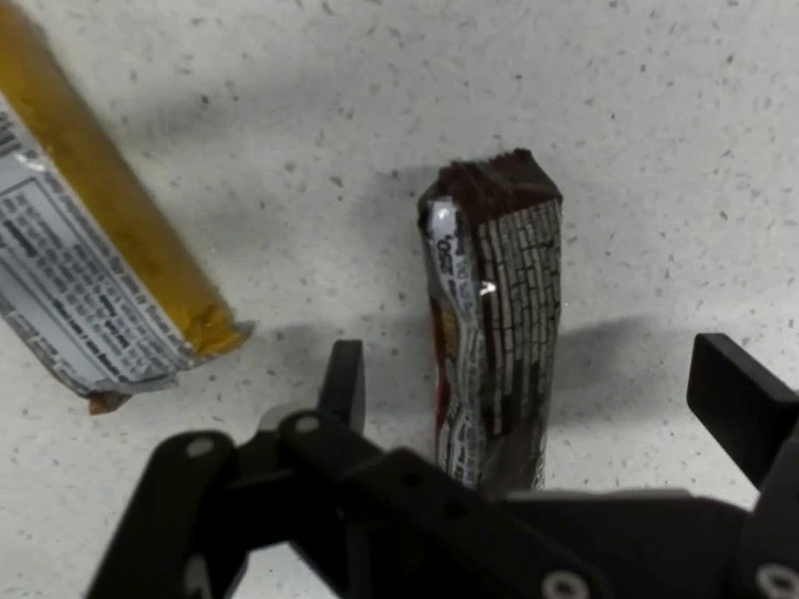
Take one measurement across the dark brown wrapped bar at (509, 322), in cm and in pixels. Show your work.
Actual size: about 3.3 cm
Endpoints: (433, 322), (559, 322)
Size in the image = 559 - 433 = 126 px
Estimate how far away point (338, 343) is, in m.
0.155
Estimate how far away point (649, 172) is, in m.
0.158
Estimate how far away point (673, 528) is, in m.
0.087
